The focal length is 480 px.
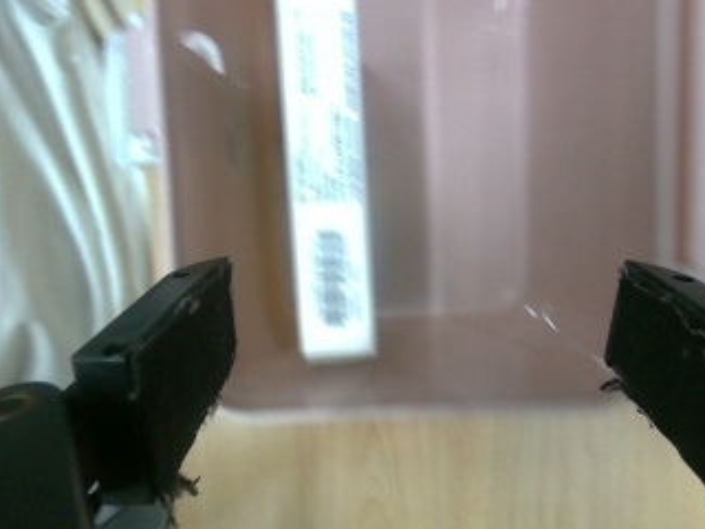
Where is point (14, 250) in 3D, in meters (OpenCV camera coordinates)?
(-0.176, -0.007, 0.256)

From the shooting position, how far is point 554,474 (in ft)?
0.918

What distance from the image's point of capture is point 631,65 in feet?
0.817

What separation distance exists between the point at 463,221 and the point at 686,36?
0.153 m

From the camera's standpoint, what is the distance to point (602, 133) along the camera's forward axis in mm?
254

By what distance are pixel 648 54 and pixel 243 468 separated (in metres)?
0.330

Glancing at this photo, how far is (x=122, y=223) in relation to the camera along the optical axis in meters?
0.280

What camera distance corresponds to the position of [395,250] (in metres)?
0.270

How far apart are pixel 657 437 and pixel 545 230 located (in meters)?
0.141

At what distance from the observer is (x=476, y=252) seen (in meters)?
0.267

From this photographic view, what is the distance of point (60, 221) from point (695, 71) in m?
0.357

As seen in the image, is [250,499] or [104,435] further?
[250,499]

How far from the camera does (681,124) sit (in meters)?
0.250

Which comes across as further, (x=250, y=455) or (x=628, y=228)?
(x=250, y=455)

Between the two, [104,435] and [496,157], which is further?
[496,157]

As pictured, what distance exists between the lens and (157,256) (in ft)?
0.929

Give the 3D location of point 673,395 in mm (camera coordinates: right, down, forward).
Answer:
(54, 22, 77)
